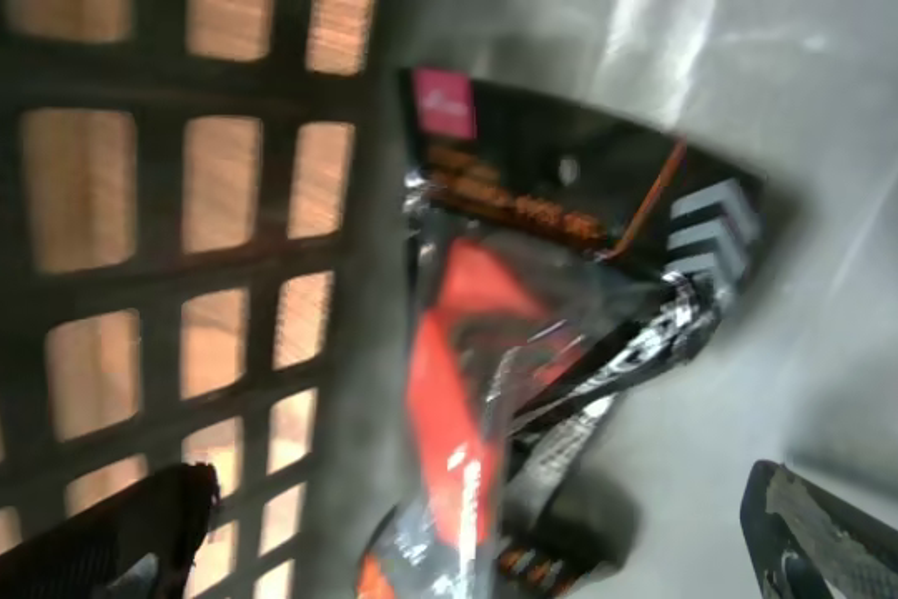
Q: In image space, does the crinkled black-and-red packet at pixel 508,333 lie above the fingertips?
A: Yes.
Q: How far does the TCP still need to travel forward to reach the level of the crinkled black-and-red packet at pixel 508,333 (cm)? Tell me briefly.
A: About 2.9 cm, forward only.
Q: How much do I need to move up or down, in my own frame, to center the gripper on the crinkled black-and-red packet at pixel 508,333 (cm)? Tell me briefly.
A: 1.6 cm up in the tool frame.
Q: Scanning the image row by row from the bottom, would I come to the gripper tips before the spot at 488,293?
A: Yes.
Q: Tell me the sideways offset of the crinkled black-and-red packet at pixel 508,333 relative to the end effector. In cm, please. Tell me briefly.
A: 0.8 cm to the right.
